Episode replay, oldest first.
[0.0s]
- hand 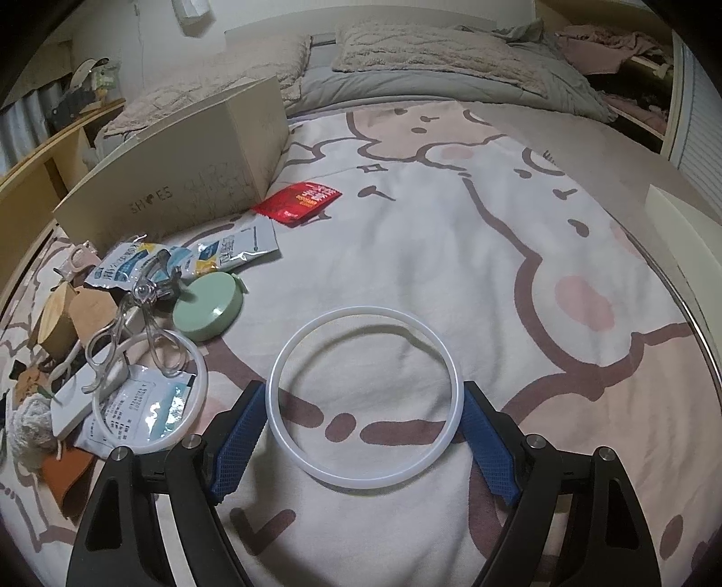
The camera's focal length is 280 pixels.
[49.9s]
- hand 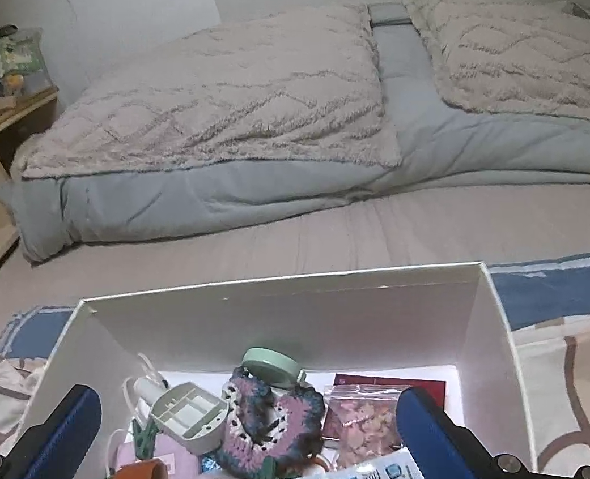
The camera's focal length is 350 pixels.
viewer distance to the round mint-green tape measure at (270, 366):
25.1 cm
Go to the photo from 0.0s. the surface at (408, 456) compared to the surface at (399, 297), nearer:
The surface at (408, 456)
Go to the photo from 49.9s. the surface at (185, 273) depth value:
48.0 cm
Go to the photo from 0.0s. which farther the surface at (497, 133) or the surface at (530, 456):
The surface at (497, 133)
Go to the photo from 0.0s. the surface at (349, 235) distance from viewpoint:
19.3 cm
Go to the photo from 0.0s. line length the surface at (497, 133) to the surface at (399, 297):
35.2 cm
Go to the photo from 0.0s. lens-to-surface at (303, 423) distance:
11.3 cm
